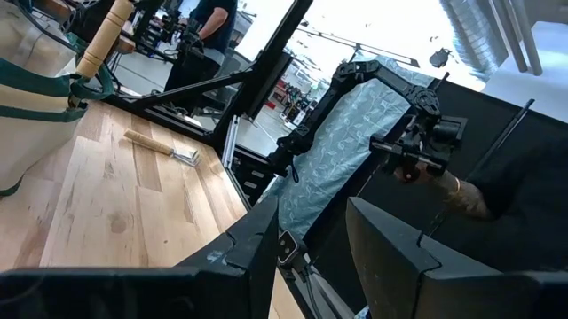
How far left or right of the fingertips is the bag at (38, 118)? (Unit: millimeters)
Left 254 millimeters.
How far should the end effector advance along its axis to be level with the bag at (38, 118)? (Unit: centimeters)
18.1 centimeters.
